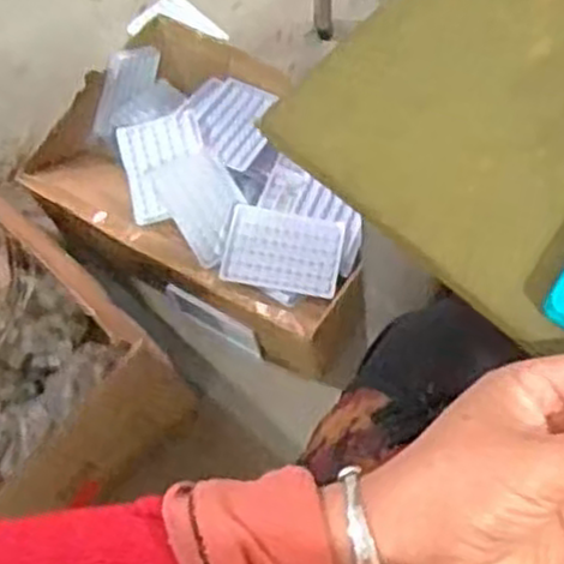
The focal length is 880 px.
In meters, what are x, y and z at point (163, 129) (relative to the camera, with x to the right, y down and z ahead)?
(-0.145, -0.192, 1.117)

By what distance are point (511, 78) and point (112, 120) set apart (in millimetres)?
861

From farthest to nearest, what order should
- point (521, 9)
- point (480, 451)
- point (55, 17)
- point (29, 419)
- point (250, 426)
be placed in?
point (55, 17) → point (250, 426) → point (29, 419) → point (521, 9) → point (480, 451)

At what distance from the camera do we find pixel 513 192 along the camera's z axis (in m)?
0.421

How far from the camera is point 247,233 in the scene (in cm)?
105.2

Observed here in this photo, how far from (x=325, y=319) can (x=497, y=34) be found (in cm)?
57.2

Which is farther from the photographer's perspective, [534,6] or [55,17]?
[55,17]

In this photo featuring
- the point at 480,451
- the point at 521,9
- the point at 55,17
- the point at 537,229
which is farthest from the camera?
the point at 55,17

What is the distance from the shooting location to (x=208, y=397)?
3.949ft

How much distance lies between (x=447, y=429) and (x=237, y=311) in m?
0.705

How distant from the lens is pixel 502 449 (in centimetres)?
32.6

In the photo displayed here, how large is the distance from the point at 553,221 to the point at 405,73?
0.108 meters

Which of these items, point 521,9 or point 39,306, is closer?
point 521,9

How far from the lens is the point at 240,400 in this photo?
1.172 m

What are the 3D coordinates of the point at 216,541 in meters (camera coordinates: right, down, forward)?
(-0.022, 0.092, 0.330)

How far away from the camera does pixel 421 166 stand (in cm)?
43.0

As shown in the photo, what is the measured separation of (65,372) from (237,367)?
20.8 centimetres

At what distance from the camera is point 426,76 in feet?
1.450

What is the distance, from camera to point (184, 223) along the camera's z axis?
1047 millimetres

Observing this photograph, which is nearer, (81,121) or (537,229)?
(537,229)

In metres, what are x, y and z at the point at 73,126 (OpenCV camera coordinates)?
(-0.268, -0.206, 1.190)

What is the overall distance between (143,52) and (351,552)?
3.214 ft

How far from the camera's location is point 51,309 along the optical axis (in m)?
1.134
